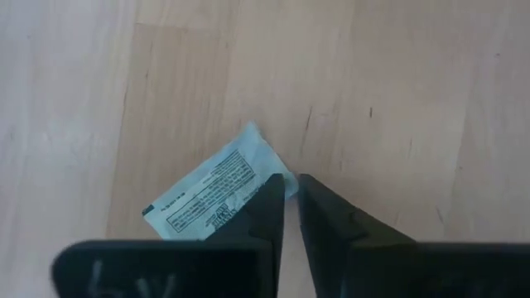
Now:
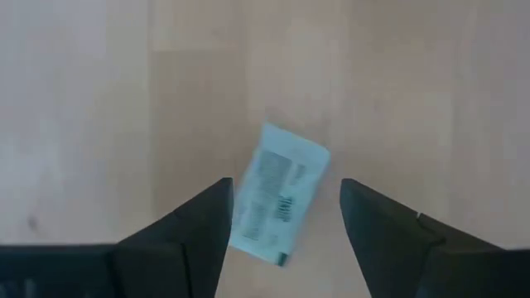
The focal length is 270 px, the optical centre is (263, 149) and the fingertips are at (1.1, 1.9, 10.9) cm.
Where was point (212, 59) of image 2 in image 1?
[199, 43]
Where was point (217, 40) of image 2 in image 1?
[208, 24]
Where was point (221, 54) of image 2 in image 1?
[210, 39]
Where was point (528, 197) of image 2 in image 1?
out of view
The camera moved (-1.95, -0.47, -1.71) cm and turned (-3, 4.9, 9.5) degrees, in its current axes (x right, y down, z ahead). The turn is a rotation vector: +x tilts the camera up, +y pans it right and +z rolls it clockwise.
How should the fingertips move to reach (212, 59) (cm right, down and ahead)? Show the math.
Same point in image 1: (199, 43)
Lens distortion: small
Corrected for the turn = (199, 43) rotated by (3, -4.9, -9.5) degrees = (154, 38)
Disparity in x = 154 − 212 = -58 px
Pixels from centre = 154 − 263 = -109 px
Depth = (focal length × move right − pixels from centre × move ahead) ÷ disparity = (270 × (-1.95) − (-109) × (-1.71)) ÷ (-58) = (-526.5 − 186.39) ÷ (-58) = -712.89 ÷ (-58) = 12.3 cm
Right of the camera = (x − centre x) × depth ÷ focal length = (212 − 263) × 12.3 ÷ 270 = -2.3 cm
Down from the camera = (y − centre y) × depth ÷ focal length = (59 − 149) × 12.3 ÷ 270 = -4.1 cm
From the fingertips = (right, down, depth) − fingertips = (-2.3, -4.1, 12.3) − (1.1, 1.9, 10.9) = (-3.4, -6.0, 1.4) cm
Between the fingers? no
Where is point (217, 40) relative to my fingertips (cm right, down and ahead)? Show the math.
Same point in image 1: (208, 24)
Lens distortion: small
Corrected for the turn = (208, 24) rotated by (3, -4.9, -9.5) degrees = (159, 16)
Disparity in x = 159 − 217 = -58 px
Pixels from centre = 159 − 263 = -104 px
Depth = (focal length × move right − pixels from centre × move ahead) ÷ disparity = (270 × (-1.95) − (-104) × (-1.71)) ÷ (-58) = (-526.5 − 177.84) ÷ (-58) = -704.34 ÷ (-58) = 12.1 cm
Right of the camera = (x − centre x) × depth ÷ focal length = (217 − 263) × 12.1 ÷ 270 = -2.1 cm
Down from the camera = (y − centre y) × depth ÷ focal length = (40 − 149) × 12.1 ÷ 270 = -4.9 cm
From the fingertips = (right, down, depth) − fingertips = (-2.1, -4.9, 12.1) − (1.1, 1.9, 10.9) = (-3.2, -6.8, 1.2) cm
Between the fingers? no
